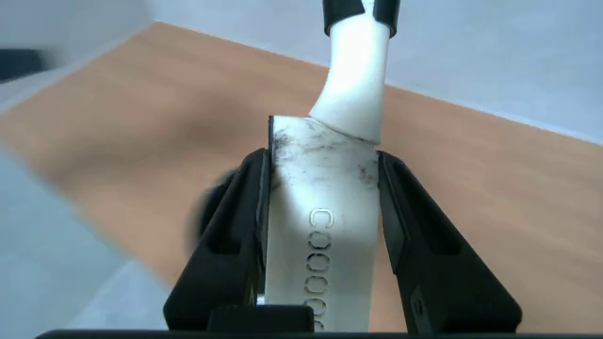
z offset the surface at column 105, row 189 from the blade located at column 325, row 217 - 466 millimetres
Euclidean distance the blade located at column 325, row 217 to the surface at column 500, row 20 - 525 millimetres
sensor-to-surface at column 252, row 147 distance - 606 millimetres
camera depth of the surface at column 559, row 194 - 470 millimetres
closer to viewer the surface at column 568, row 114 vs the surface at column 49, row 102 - the surface at column 568, row 114
